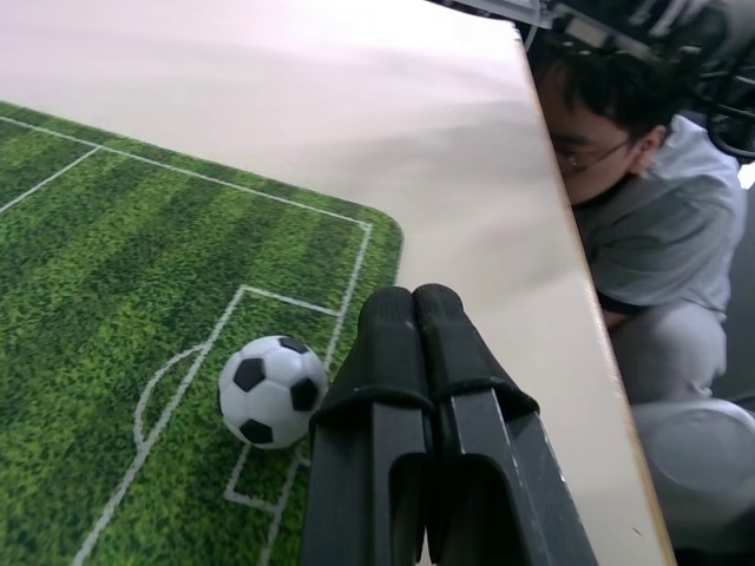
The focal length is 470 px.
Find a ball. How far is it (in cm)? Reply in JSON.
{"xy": [274, 382], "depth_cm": 9.6}
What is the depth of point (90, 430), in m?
0.10
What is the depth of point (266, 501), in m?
0.09
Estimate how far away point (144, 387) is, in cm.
10.8
